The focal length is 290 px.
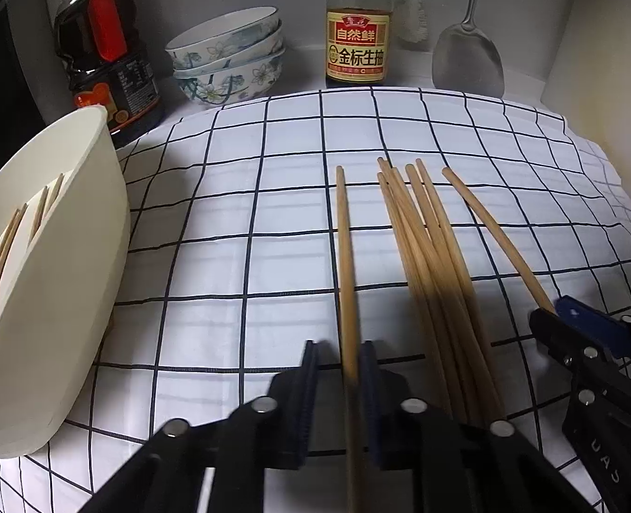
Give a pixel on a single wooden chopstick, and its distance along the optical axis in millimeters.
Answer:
[343, 245], 160 millimeters

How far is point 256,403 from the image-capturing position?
76 mm

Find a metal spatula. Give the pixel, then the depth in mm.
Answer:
(469, 60), 224 mm

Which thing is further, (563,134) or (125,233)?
(563,134)

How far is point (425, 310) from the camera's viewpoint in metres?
0.134

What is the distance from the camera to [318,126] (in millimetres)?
223

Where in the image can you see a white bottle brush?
(414, 13)

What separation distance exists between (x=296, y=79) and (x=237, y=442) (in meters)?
0.360

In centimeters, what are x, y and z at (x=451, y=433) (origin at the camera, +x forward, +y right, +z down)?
(5.8, 3.4, 4.5)

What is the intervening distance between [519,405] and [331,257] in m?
0.127

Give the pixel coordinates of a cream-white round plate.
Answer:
(68, 254)

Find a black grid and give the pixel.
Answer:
(225, 225)

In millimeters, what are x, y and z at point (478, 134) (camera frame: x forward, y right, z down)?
(221, 147, -116)

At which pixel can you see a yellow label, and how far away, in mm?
(360, 42), 218 mm

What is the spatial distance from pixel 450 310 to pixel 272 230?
10.9cm

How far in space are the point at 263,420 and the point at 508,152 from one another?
0.278 metres

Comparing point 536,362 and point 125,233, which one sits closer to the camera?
point 536,362

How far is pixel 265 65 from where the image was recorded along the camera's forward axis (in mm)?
228

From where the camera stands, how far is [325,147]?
0.215 meters

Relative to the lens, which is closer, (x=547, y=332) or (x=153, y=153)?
(x=547, y=332)

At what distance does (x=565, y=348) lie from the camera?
9.0 cm

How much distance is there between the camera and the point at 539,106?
30.9 centimetres

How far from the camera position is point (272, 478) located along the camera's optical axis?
9.5cm
